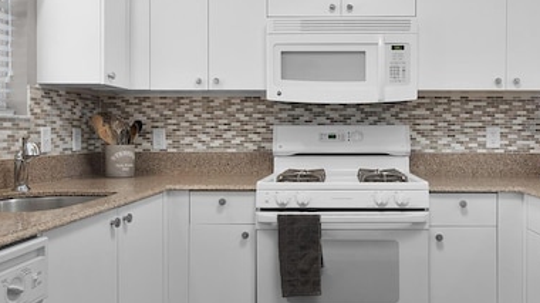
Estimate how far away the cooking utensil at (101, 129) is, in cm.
266.8
